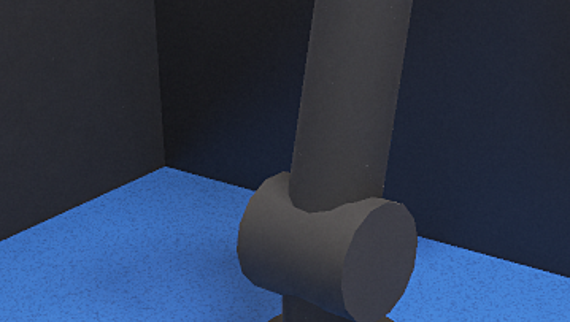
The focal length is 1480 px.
Report the depth value at the spot at pixel (192, 308). Measure in cm. 117.3 cm
Find the depth of the spot at pixel (353, 314). Measure in cm. 98.2 cm
how far away is the spot at pixel (43, 246) from the camera in this shot
Measure in cm. 129.2 cm
Tell me the distance from the viewpoint to the spot at pixel (512, 24). Measure in cm. 116.3 cm
how far is it the spot at pixel (43, 246) to the spot at pixel (512, 24)
Measure in cm. 44.8 cm
Compare the depth of the spot at pixel (391, 235) and the spot at pixel (564, 81). Which is farther? the spot at pixel (564, 81)
Quick check: how far is the spot at pixel (391, 235) from the spot at pixel (353, 314)? Measure in cm. 6.0 cm
